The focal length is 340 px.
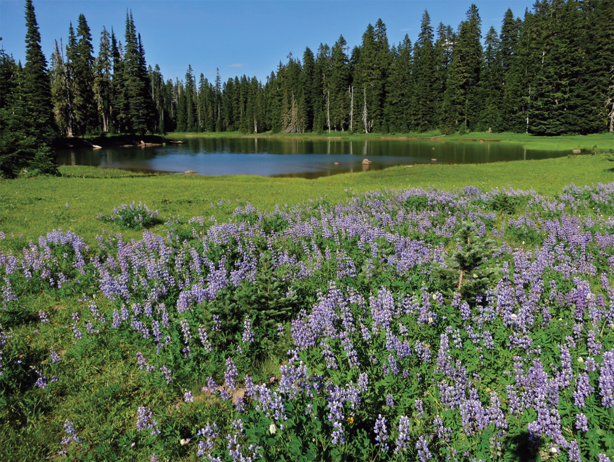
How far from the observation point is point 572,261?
7.17 m

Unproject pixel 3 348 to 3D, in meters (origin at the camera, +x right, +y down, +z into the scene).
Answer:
(-4.05, 1.57, 4.59)

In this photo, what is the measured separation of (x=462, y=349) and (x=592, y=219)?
951cm

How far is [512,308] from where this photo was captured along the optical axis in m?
4.84

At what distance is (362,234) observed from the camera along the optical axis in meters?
8.23

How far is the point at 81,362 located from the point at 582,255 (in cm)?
895

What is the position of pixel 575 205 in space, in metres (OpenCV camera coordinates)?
(9.45, -0.91, 12.12)

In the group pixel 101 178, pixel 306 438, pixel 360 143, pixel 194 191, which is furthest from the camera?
pixel 360 143

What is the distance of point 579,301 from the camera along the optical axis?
480cm

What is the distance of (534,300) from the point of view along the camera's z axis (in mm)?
4832

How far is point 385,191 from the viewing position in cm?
1538

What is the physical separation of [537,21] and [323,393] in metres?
98.9

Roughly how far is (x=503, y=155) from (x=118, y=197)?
45215mm

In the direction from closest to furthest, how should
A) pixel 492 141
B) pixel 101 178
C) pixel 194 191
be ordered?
pixel 194 191
pixel 101 178
pixel 492 141

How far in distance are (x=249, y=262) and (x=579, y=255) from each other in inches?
275

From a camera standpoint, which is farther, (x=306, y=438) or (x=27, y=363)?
(x=27, y=363)

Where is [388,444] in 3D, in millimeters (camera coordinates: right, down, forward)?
(789, 2058, 3316)

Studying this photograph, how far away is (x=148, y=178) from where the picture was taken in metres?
27.8

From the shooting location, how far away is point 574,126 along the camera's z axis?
6269cm

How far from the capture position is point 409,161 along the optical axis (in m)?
43.0

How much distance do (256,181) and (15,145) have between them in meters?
17.3

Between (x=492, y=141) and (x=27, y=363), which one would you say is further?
(x=492, y=141)
